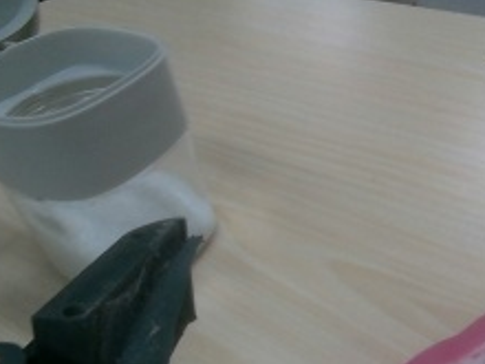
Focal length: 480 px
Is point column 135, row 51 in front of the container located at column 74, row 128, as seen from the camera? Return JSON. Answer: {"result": false}
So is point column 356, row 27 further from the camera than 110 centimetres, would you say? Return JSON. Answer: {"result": false}
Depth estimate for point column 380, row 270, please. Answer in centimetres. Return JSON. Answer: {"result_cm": 22.7}
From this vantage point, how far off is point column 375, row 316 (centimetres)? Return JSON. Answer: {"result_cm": 20.7}
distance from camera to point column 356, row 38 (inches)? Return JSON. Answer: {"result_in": 17.7}
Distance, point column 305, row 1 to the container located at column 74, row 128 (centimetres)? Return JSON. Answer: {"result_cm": 42.2}
